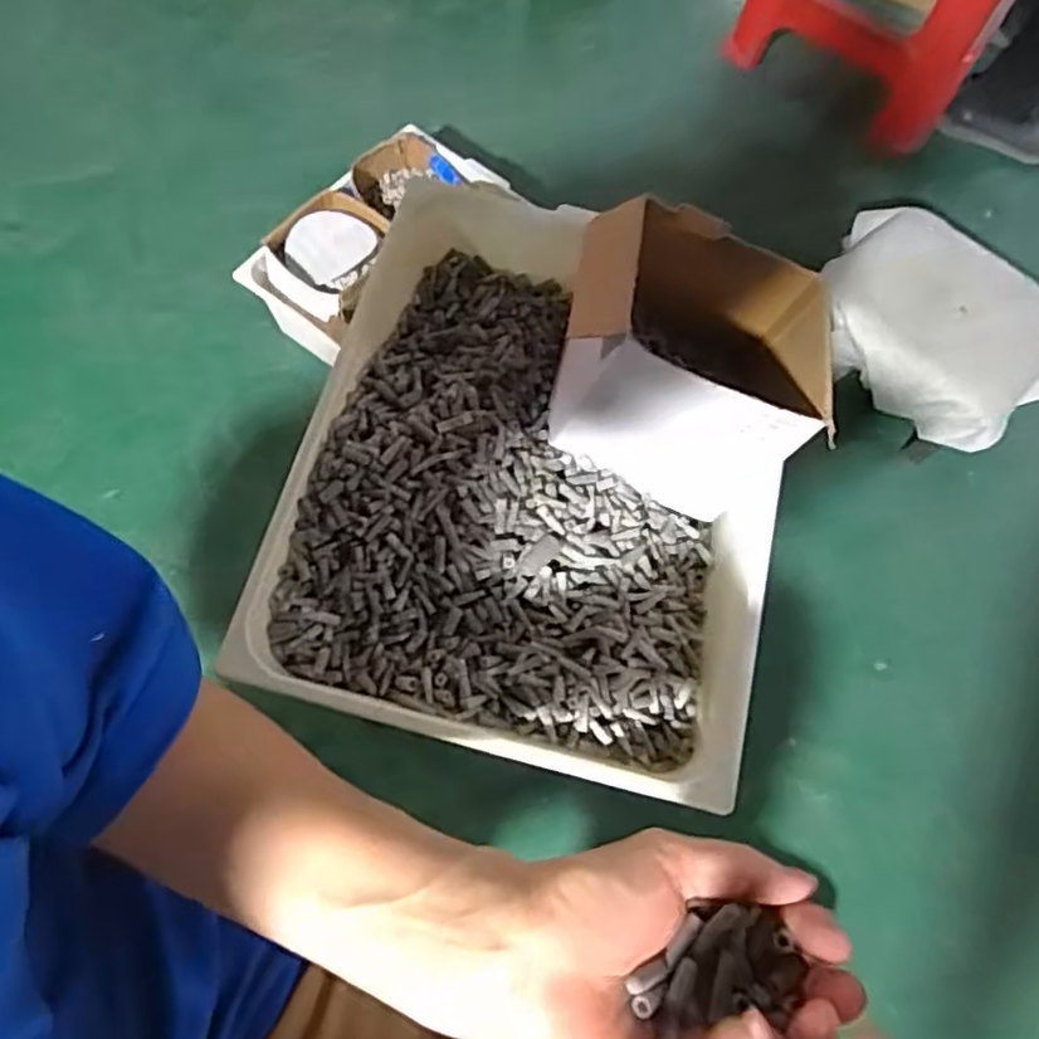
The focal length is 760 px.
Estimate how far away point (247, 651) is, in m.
0.449
